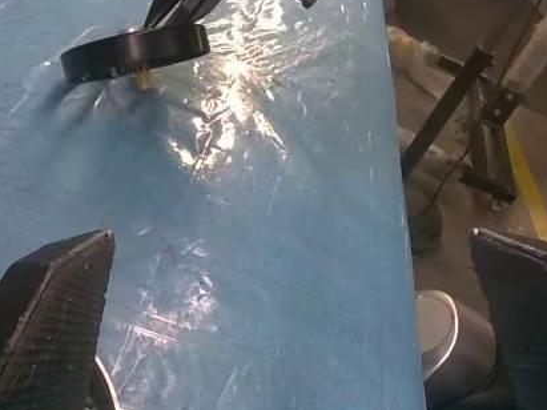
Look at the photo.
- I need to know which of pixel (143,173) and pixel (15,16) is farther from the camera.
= pixel (15,16)
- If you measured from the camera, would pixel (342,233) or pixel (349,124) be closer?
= pixel (342,233)
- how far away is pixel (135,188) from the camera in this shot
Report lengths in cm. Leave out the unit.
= 25.7
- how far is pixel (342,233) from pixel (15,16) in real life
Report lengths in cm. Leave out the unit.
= 25.1
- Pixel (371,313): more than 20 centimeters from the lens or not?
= Yes
